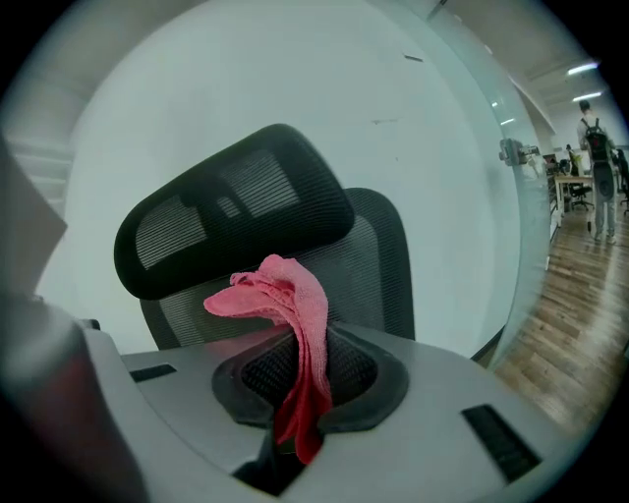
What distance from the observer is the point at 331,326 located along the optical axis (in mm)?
94

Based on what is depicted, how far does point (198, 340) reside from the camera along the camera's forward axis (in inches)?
7.91

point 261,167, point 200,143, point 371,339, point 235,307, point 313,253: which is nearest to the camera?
point 371,339

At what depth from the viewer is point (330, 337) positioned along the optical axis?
0.089m

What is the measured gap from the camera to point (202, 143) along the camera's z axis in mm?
256

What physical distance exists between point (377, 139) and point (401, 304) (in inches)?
13.06

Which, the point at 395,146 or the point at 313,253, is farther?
the point at 395,146

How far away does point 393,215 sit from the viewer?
20.0 centimetres

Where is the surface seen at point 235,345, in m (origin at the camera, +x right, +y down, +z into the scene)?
(-0.040, 0.049, 0.062)

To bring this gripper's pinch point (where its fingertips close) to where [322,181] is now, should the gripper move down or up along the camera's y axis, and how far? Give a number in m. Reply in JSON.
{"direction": "up", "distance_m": 0.116}

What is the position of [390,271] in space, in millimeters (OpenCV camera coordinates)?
(108, 32, 197)

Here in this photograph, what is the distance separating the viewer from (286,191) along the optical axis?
0.480ft

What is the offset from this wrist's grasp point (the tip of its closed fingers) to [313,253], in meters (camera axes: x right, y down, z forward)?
(0.005, -0.046, 0.098)

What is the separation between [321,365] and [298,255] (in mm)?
140

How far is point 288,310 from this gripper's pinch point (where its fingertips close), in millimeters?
19

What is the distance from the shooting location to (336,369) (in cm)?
8.0

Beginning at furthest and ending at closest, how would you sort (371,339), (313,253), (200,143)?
(200,143)
(313,253)
(371,339)

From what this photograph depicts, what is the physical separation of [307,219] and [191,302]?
0.246 meters

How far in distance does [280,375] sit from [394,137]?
0.439m

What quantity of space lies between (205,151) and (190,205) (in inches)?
8.24

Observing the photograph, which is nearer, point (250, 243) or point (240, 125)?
point (250, 243)

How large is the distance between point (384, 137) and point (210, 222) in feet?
1.239

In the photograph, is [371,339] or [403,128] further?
[403,128]

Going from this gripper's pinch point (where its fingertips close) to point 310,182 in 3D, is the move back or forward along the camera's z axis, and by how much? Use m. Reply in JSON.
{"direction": "forward", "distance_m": 0.027}

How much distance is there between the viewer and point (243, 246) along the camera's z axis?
0.176 m

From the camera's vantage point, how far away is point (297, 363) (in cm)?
9.1

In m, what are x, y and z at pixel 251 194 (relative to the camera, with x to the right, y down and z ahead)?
(-0.072, -0.062, 0.154)
